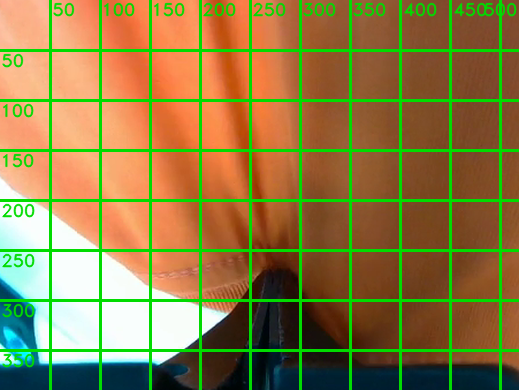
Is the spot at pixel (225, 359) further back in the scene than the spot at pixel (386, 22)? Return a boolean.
False
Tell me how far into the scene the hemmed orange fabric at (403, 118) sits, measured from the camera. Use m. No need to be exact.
0.11 metres.
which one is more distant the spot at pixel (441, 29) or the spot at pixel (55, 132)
The spot at pixel (55, 132).
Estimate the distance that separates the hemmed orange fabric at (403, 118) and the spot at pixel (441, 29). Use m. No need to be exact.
0.02 metres.
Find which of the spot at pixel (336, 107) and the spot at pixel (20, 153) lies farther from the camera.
The spot at pixel (20, 153).
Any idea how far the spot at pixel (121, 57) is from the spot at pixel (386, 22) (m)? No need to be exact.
0.09 metres.
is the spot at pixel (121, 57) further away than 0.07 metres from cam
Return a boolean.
True
